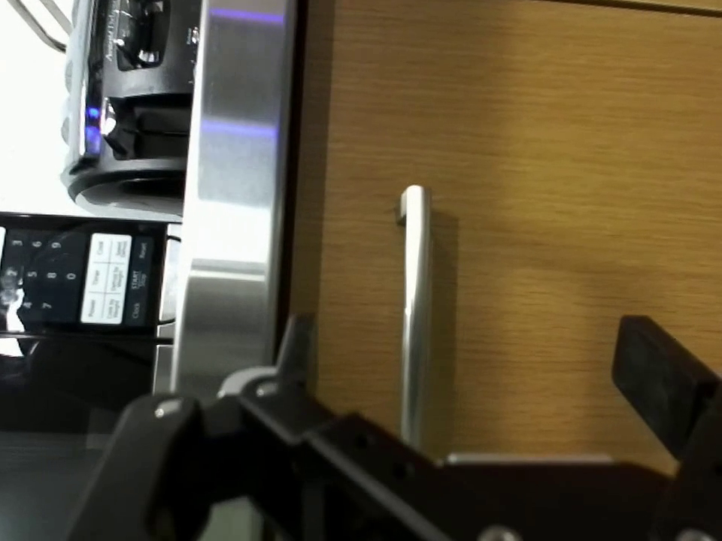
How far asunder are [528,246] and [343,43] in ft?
0.417

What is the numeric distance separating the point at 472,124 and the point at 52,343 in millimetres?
328

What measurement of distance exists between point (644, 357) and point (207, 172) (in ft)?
0.541

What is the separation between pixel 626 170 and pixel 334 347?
0.164 meters

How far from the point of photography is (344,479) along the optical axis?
86 mm

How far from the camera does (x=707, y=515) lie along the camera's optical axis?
0.073m

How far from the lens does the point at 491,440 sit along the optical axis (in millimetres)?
241

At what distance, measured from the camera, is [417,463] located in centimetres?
8.6

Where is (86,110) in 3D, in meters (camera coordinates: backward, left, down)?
(-0.473, 0.235, -0.137)

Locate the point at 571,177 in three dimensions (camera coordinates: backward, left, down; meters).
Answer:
(-0.263, -0.100, -0.044)

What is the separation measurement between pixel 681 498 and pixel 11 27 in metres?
0.960

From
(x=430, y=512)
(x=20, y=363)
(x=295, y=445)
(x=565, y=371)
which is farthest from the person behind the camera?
(x=20, y=363)

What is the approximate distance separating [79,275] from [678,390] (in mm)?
392

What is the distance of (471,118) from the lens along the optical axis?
0.852ft

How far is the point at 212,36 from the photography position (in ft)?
0.736

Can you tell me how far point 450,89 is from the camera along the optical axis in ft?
0.854

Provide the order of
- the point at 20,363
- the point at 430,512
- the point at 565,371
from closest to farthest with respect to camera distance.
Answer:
the point at 430,512, the point at 565,371, the point at 20,363

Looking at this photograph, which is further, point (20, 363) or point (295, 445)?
point (20, 363)

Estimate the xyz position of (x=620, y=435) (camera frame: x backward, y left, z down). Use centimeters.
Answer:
(-24.9, -11.7, 7.5)

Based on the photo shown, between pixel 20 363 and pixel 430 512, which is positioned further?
pixel 20 363

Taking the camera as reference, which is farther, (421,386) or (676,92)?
(676,92)

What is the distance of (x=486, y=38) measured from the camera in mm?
266

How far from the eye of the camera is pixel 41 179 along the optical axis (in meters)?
0.770
